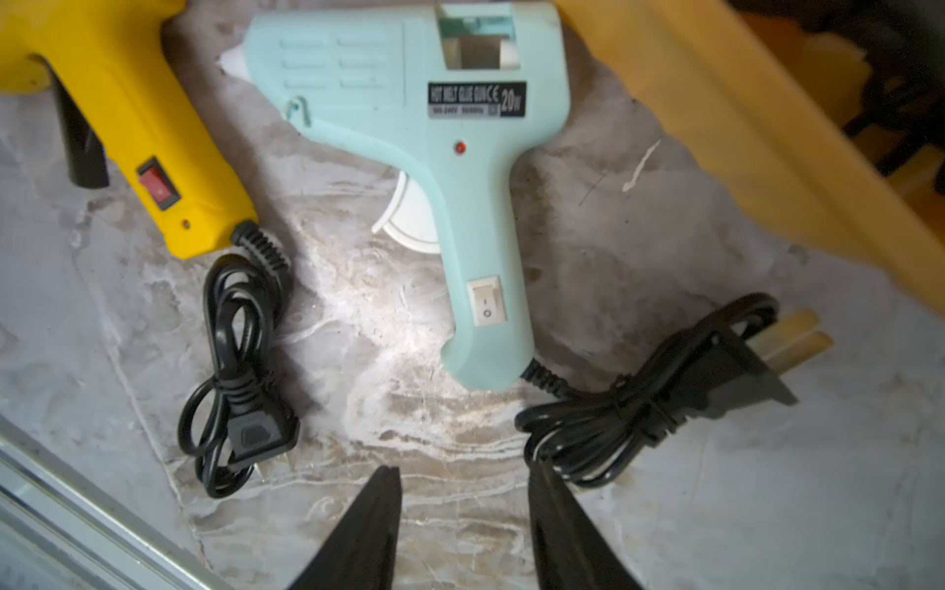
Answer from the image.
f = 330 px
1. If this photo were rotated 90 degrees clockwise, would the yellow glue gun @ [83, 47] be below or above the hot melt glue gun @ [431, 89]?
above
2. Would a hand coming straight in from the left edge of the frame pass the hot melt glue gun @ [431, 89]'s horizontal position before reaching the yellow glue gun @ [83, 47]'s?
no
